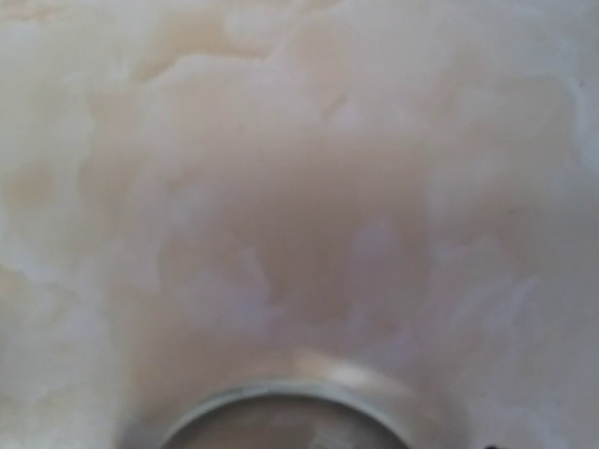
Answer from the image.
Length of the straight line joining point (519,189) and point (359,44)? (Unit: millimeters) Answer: 47 mm.
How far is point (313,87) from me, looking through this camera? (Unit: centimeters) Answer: 10.1 cm.
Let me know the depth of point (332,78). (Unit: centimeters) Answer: 10.1 cm.
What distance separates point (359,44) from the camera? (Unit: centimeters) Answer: 10.2 cm.
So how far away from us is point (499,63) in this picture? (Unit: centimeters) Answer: 10.4 cm.
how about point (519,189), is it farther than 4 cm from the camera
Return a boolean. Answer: True
